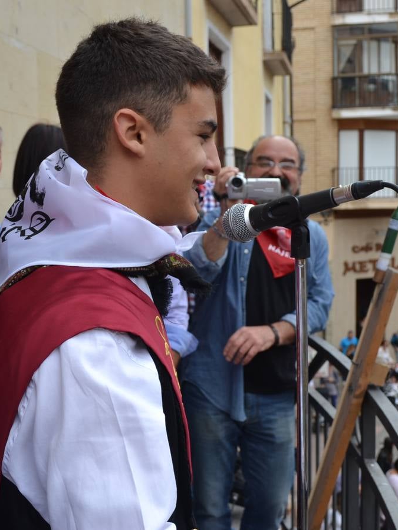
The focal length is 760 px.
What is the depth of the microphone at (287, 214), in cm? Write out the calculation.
Edge pixels: (222, 228), (384, 182)
True size parallel to the image plane: about 40.0 cm
Size in the image = sqrt((384 - 222)^2 + (228 - 182)^2) = 168 px
Depth = focal length * true size / size in the image = 760 * 40.0 / 168 = 181.0 cm
